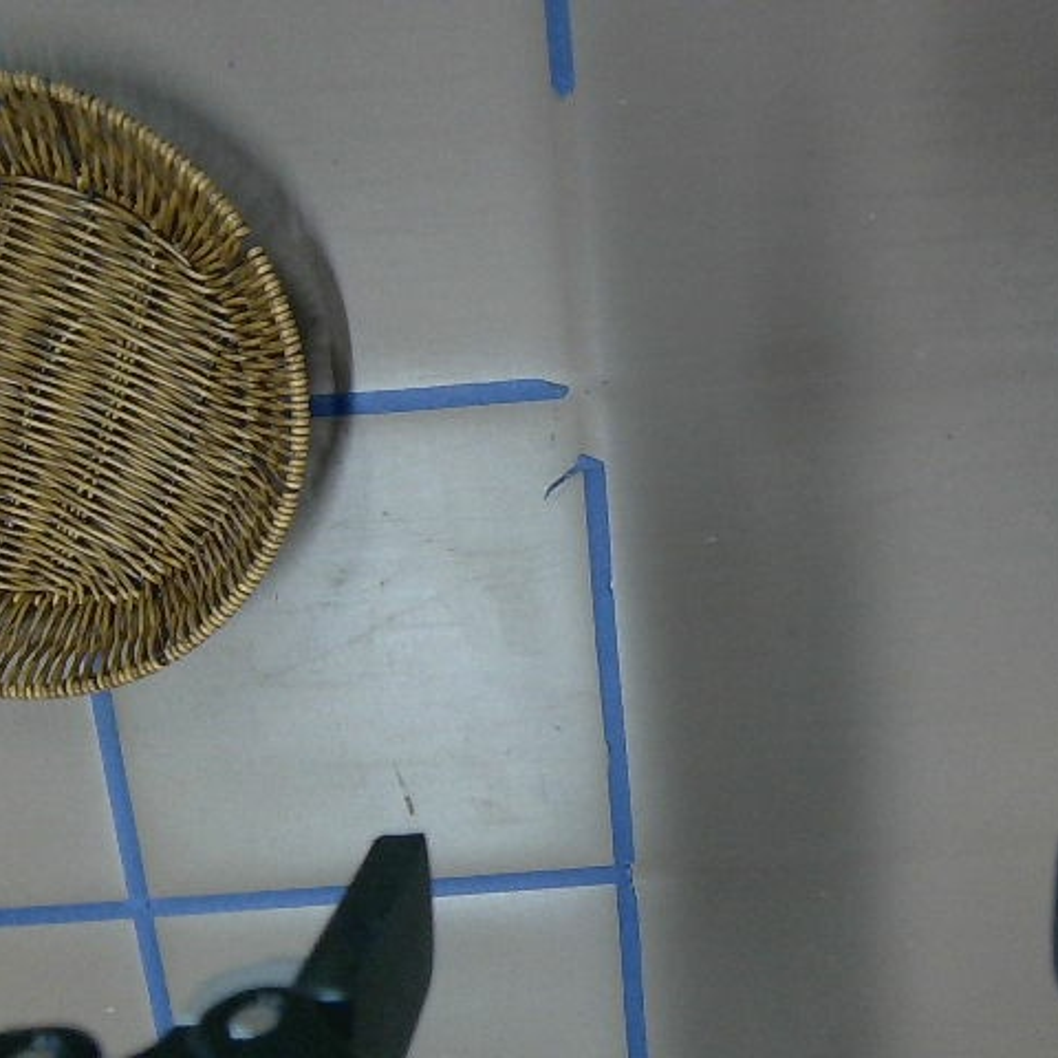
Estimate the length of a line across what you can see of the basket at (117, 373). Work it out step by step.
Physical size ≈ 22.7 cm
Opposite edges: (116, 111), (116, 684)
Apparent size = 684 - 111 = 573 px
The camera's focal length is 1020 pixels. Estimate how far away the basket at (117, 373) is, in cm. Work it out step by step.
Distance = focal length × physical size / apparent size = 1020 × 22.7 / 573 = 40.4 cm
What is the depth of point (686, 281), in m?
0.438
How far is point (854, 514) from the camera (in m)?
0.460
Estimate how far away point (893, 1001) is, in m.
0.509
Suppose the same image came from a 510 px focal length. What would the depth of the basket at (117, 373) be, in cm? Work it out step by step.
Distance = focal length × physical size / apparent size = 510 × 22.7 / 573 = 20.2 cm
